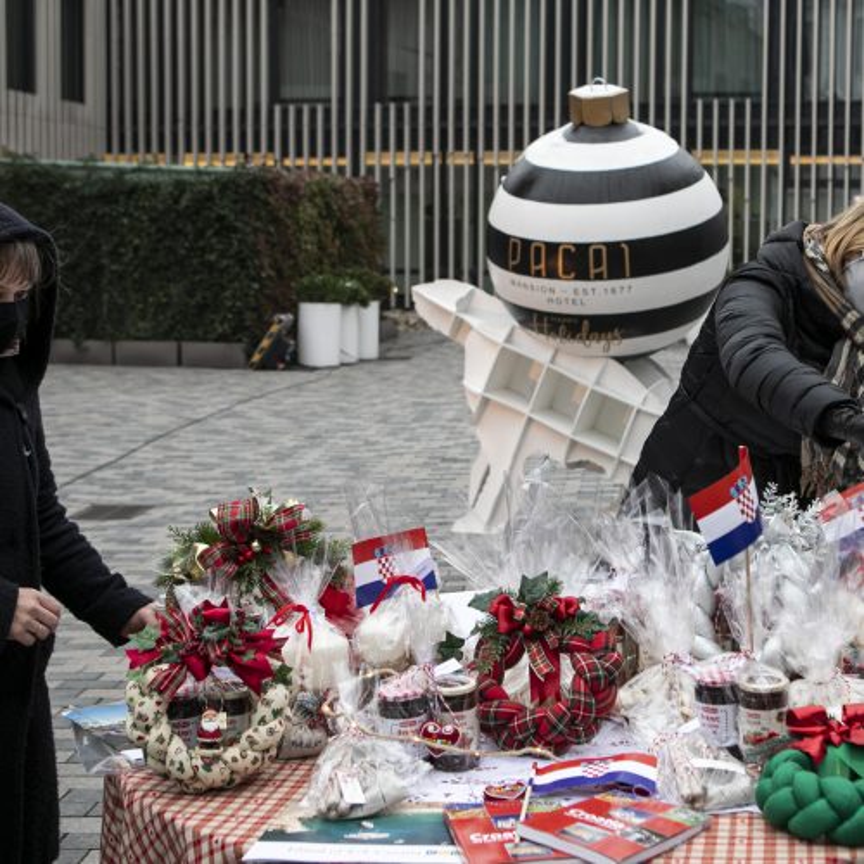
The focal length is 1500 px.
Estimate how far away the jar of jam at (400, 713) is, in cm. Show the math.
Opposite edges: (419, 671), (418, 755)
Real size ≈ 14.8 cm
Apparent size = √((419 − 418)² + (755 − 671)²) = 84 px
Depth = focal length × real size / apparent size = 1500 × 14.8 / 84 = 264.3 cm
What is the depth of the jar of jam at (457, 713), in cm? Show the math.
Opposite edges: (458, 674), (455, 771)
Real size ≈ 17.2 cm
Apparent size = √((458 − 455)² + (771 − 674)²) = 97 px
Depth = focal length × real size / apparent size = 1500 × 17.2 / 97 = 266.0 cm
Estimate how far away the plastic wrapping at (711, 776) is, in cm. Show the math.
Opposite edges: (659, 781), (753, 782)
Real size ≈ 15.2 cm
Apparent size = √((753 − 659)² + (782 − 781)²) = 94 px
Depth = focal length × real size / apparent size = 1500 × 15.2 / 94 = 242.6 cm
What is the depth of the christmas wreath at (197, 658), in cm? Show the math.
Opposite edges: (206, 600), (206, 792)
Real size ≈ 33.1 cm
Apparent size = 792 − 600 = 192 px
Depth = focal length × real size / apparent size = 1500 × 33.1 / 192 = 258.6 cm
